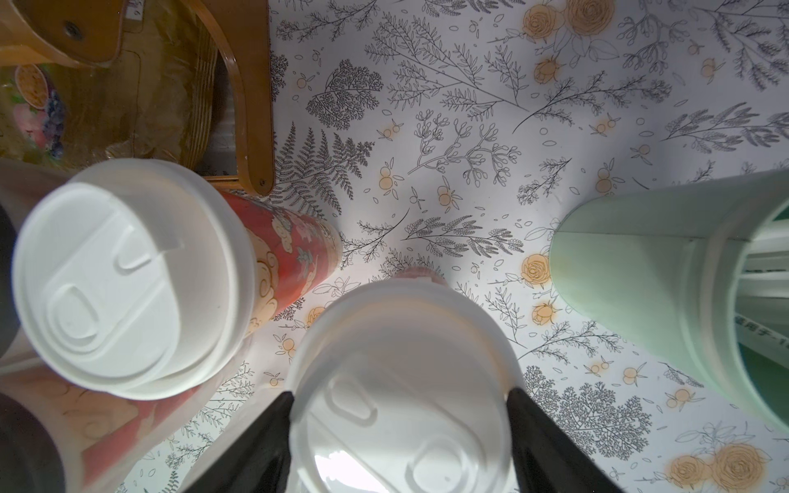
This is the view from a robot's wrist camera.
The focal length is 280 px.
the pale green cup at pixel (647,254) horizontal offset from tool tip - Right 5.0 inches.
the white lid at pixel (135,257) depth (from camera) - 3.7 inches.
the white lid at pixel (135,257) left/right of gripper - Left.
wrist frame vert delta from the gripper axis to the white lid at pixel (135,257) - Up 1.7 inches.
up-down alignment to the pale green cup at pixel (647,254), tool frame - Up 0.9 inches.
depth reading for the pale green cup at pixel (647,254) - 5.5 inches.
